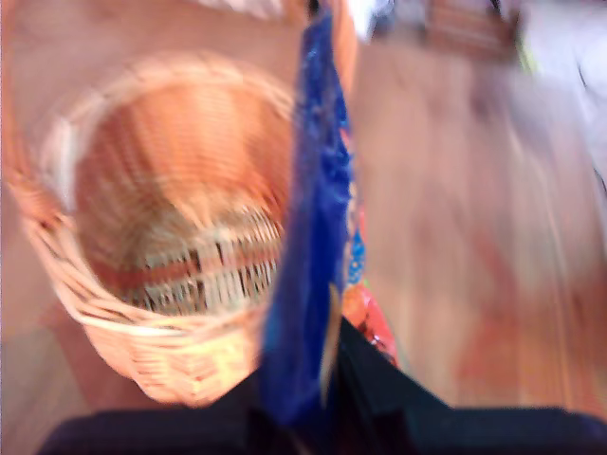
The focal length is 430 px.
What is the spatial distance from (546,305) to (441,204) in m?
0.135

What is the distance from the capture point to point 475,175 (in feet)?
1.550

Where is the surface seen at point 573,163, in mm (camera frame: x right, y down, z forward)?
(302, -79, 495)

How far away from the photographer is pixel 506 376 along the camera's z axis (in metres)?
0.342

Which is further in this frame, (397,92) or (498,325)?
(397,92)

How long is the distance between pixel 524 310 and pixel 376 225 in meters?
0.151

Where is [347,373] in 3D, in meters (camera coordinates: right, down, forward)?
(0.008, 0.031, 0.094)

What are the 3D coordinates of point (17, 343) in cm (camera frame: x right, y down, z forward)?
(-22.5, 8.5, 33.1)

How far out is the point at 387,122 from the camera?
0.515m

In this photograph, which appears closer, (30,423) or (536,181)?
(30,423)

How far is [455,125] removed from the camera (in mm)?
520

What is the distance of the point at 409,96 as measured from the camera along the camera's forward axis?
21.59 inches

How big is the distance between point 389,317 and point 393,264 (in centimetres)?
5.3

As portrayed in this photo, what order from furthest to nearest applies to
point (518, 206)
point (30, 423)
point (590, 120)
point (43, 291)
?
point (590, 120), point (518, 206), point (43, 291), point (30, 423)

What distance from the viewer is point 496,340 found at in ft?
1.181

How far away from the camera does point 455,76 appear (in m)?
0.583

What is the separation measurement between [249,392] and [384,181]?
393mm

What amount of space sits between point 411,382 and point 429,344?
11.09 inches

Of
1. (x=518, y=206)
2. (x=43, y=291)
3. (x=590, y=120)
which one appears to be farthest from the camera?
(x=590, y=120)

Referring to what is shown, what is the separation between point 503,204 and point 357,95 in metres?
0.223

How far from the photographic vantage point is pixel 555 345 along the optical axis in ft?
1.185

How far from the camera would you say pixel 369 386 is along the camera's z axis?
0.087m

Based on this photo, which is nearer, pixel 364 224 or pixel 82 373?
pixel 82 373
